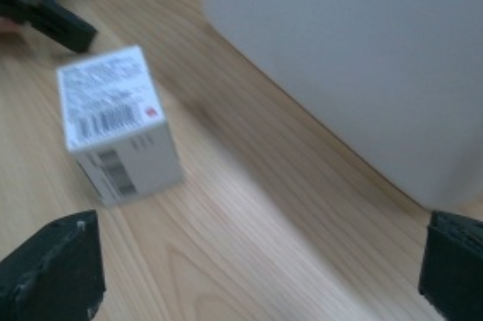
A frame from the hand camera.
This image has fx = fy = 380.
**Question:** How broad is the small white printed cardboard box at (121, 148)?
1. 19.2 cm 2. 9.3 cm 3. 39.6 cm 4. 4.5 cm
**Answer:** 4

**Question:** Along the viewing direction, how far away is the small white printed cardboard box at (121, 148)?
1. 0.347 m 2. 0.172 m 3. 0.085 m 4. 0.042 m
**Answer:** 2

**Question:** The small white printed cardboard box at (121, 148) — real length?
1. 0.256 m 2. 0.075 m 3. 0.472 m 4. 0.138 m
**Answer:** 2

